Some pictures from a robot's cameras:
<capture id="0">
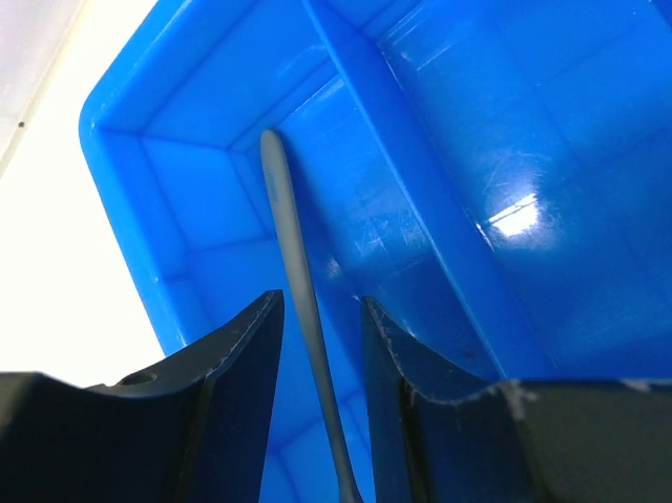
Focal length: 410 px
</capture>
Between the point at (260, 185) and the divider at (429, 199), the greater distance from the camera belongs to the point at (260, 185).
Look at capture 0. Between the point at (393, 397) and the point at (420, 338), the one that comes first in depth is the point at (393, 397).
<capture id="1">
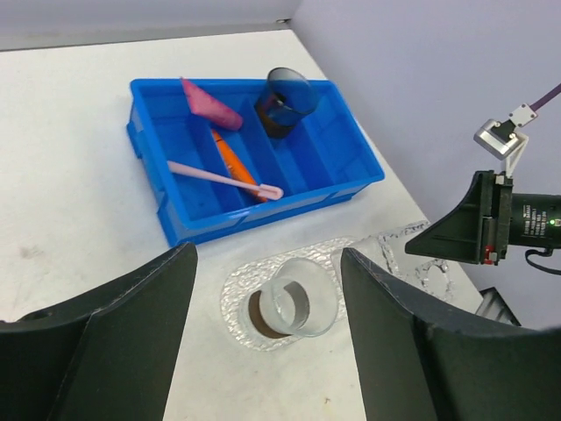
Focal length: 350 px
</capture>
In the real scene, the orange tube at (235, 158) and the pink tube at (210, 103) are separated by 8.2 cm, point to point.
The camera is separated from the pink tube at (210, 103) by 43.9 cm.
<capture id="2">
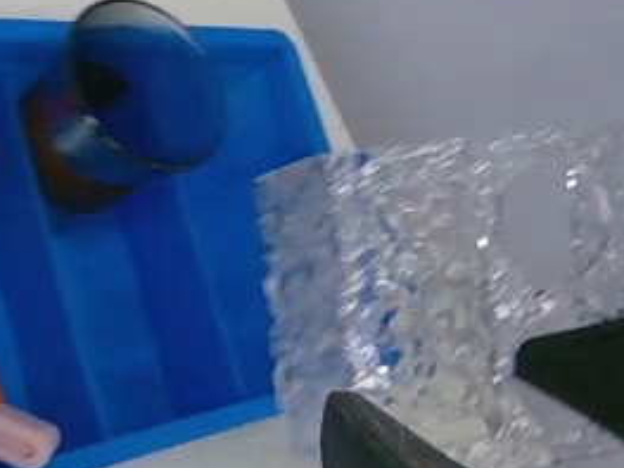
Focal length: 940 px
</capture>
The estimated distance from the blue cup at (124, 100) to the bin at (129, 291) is 10.3 cm.
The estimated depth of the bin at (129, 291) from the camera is 49.6 cm.
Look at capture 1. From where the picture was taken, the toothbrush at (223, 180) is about 43.3 cm away.
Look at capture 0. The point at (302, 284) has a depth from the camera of 16.9 cm.
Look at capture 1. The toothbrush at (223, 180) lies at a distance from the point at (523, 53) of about 51.0 cm.
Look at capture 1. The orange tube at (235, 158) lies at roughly 48.7 cm from the camera.
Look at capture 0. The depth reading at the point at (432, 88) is 16.5 cm.
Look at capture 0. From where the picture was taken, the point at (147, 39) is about 13.2 cm away.
